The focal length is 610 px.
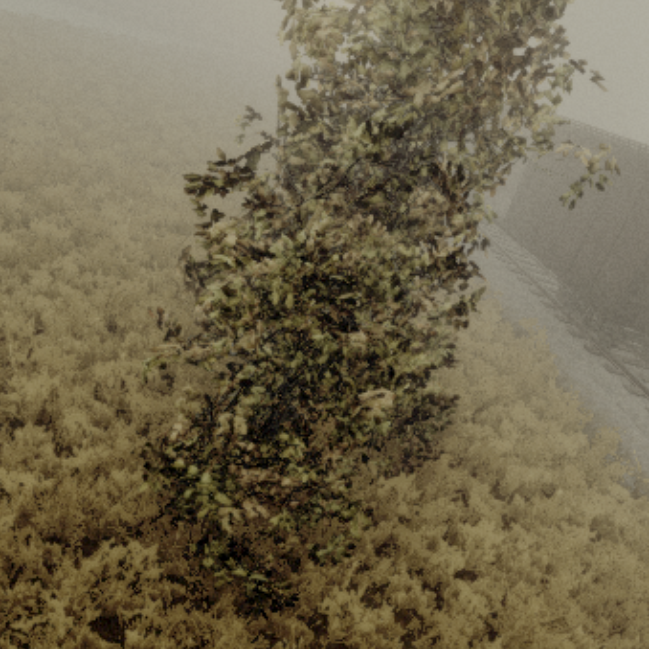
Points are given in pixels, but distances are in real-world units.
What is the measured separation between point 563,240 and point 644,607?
1231 cm

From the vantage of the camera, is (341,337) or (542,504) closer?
(341,337)

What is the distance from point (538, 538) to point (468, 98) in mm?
5843

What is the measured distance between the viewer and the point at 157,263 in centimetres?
1290

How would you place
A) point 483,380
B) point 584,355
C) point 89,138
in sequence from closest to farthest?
1. point 483,380
2. point 584,355
3. point 89,138

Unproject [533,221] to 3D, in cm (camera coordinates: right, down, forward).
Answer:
(660, -318, 1906)

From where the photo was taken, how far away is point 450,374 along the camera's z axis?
1137cm

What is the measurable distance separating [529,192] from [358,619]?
17.1m

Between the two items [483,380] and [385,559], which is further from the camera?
[483,380]

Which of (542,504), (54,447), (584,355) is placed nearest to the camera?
(54,447)

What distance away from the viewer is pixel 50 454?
6.98m

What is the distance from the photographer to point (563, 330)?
16436 mm

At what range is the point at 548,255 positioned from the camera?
17566mm

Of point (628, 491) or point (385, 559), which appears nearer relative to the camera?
point (385, 559)

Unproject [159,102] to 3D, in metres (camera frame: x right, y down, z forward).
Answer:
(-6.53, -8.97, 28.59)

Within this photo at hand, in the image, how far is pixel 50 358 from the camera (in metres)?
8.15

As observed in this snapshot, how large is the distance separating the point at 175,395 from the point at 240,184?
9.23 ft

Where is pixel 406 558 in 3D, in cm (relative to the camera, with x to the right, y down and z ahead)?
(99, 280, 697)

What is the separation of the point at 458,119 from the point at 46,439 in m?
5.67

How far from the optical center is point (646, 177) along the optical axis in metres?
14.2

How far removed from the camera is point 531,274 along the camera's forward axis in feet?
66.9

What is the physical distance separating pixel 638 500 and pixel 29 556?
871 cm

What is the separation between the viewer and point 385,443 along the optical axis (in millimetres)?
8846
